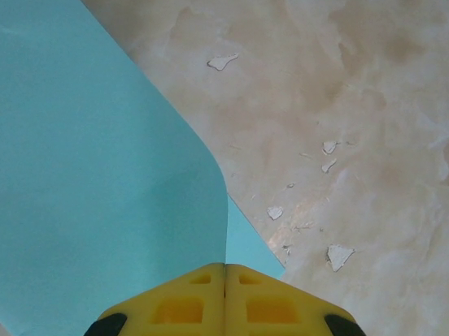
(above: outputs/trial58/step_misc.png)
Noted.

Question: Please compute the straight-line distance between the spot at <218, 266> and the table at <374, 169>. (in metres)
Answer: 0.129

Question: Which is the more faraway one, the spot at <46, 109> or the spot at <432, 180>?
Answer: spot at <432, 180>

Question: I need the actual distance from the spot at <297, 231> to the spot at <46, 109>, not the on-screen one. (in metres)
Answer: 0.127

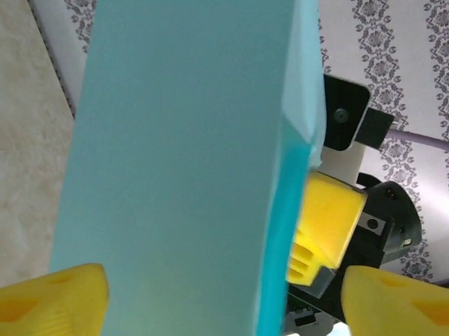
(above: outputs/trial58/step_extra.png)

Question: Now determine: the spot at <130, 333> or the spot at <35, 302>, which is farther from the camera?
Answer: spot at <130, 333>

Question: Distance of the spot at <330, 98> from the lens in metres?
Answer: 0.193

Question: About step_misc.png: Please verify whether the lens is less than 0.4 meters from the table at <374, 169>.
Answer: Yes

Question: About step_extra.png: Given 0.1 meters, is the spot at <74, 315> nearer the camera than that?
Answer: Yes

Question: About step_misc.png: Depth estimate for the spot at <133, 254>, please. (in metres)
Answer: 0.135

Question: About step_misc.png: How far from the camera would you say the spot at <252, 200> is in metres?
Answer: 0.155

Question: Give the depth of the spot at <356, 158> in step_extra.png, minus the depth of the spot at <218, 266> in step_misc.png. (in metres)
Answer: 0.107

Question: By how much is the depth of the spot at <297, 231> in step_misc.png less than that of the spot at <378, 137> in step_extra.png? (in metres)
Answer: 0.033

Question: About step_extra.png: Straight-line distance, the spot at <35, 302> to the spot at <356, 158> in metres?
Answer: 0.179

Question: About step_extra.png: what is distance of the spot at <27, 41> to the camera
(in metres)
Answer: 0.515

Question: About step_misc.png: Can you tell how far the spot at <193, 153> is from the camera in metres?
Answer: 0.147

